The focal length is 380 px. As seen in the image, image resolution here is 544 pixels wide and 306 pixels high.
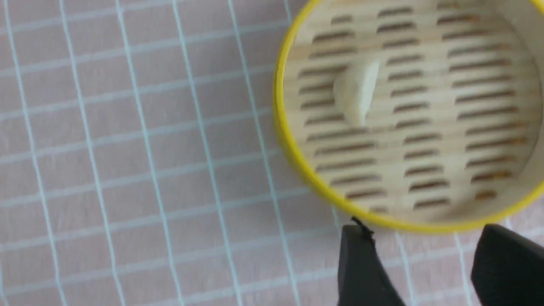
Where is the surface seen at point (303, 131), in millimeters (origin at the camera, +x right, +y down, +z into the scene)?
(23, -21, 300)

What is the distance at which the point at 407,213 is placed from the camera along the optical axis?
30.4cm

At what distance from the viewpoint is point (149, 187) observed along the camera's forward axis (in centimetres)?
32.7

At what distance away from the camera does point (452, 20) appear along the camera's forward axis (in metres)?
0.31

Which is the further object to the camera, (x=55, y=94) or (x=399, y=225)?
(x=55, y=94)

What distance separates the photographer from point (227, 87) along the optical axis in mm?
331

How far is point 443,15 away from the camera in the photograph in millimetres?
304

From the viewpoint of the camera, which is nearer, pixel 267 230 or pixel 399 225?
pixel 399 225

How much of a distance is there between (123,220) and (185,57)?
5.88 inches

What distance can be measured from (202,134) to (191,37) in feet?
0.28

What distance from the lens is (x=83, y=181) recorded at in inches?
12.88

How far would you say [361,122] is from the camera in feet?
0.95

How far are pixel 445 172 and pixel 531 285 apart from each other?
0.23 m

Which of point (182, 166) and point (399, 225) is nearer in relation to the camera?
point (399, 225)

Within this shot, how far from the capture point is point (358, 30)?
0.31m

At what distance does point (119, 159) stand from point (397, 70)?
0.24m

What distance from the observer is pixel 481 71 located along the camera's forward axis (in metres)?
0.31

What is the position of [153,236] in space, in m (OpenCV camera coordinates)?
(-0.102, 0.067, 0.326)

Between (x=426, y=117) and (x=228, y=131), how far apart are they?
16.2 centimetres

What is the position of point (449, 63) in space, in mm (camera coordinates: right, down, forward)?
(139, -75, 305)

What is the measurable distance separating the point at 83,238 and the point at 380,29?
299mm
